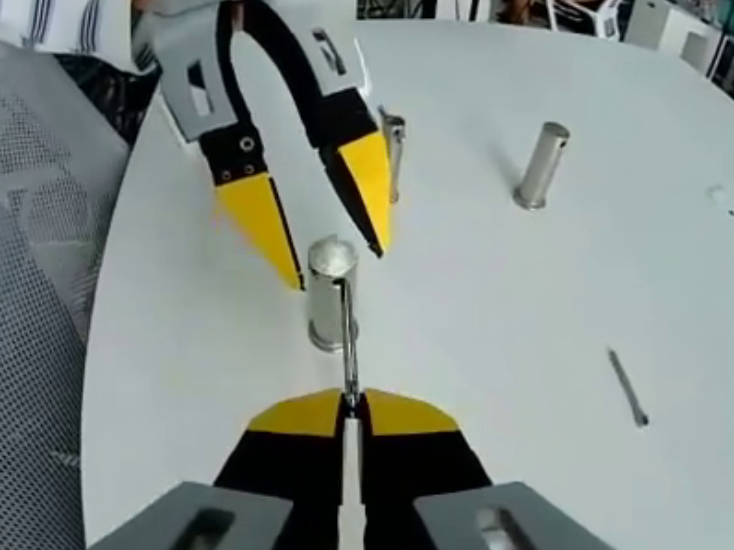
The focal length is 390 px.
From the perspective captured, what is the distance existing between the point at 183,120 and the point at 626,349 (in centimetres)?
26.4

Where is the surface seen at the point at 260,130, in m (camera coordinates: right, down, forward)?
(-0.089, -0.122, 0.306)

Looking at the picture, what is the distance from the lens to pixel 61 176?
225 millimetres

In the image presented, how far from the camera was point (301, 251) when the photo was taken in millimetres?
231

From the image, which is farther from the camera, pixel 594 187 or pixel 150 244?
pixel 594 187

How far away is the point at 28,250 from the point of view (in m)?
0.190

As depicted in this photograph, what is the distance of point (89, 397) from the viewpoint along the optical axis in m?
0.162

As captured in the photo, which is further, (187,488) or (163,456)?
(163,456)

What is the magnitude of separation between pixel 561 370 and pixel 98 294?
27.3cm

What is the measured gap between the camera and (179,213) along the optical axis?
24.3 cm

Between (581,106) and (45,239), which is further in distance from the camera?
(581,106)

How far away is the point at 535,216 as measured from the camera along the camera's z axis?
0.262 metres

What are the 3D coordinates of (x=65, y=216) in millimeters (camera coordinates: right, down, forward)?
(-224, -36, 226)

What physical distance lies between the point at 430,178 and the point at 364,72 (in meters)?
0.140

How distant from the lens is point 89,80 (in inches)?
21.36

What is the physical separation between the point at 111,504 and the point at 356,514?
0.115m

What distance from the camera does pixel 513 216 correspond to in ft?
0.855
